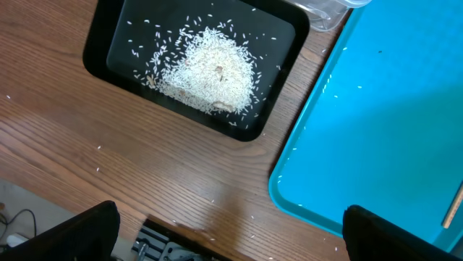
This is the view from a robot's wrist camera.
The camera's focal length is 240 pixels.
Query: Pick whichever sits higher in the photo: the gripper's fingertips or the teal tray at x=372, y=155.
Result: The teal tray at x=372, y=155
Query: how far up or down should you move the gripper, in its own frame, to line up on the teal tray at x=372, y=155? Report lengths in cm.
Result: Down by 11.6 centimetres
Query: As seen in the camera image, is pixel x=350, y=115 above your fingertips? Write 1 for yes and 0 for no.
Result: 1
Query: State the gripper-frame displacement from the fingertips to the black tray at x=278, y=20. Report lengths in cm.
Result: Right by 6.5 centimetres, up by 6.7 centimetres, forward by 29.0 centimetres
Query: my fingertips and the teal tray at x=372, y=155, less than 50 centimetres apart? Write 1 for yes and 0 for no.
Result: 1
